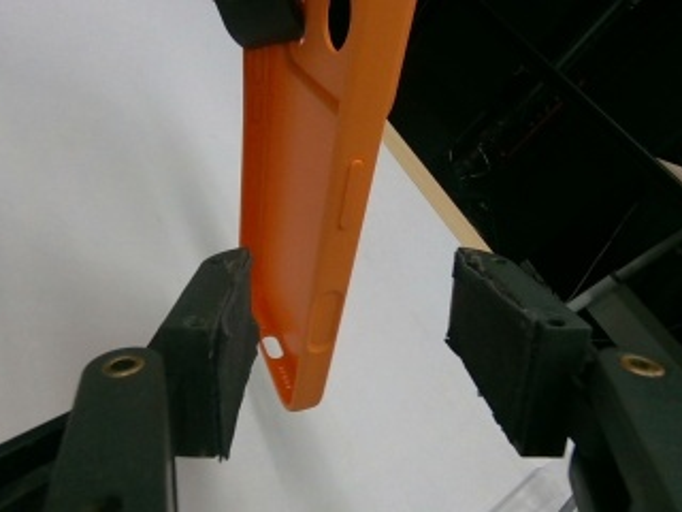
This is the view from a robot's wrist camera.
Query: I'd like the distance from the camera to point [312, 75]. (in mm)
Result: Roughly 131 mm from the viewpoint.
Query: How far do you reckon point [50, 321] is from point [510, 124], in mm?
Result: Close to 2064 mm.
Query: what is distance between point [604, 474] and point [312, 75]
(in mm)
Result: Approximately 113 mm.
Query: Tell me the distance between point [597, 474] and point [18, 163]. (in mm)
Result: Close to 284 mm.
